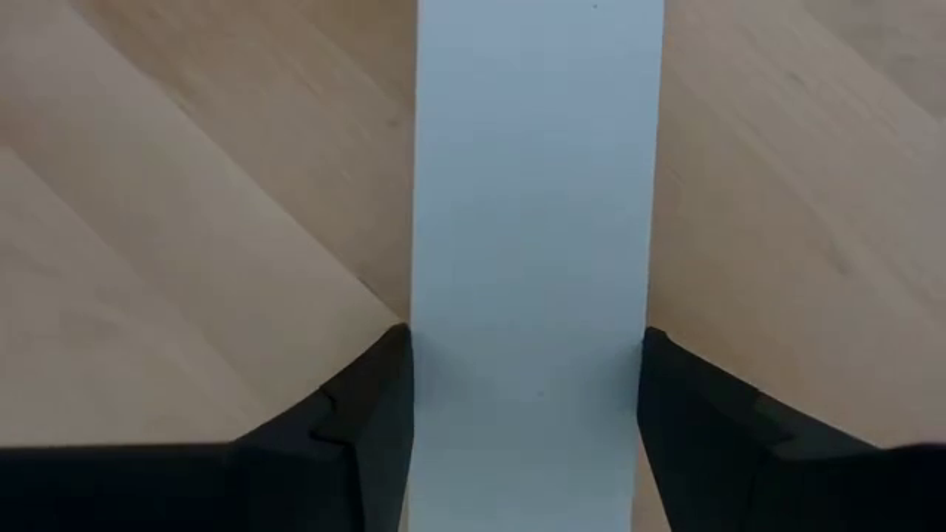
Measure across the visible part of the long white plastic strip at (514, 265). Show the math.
Physical size ≈ 4.7 cm
Endpoints: (414, 263), (646, 268)
Size in pixels = √((646 - 414)² + (268 - 263)²) = 232 px
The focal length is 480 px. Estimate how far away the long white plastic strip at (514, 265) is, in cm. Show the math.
Depth = focal length · physical size / size in pixels = 480 · 4.7 / 232 = 9.7 cm
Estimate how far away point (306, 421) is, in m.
0.064
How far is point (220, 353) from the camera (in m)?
0.143
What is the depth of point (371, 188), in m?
0.138
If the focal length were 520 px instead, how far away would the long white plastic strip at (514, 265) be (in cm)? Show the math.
Depth = focal length · physical size / size in pixels = 520 · 4.7 / 232 = 10.5 cm
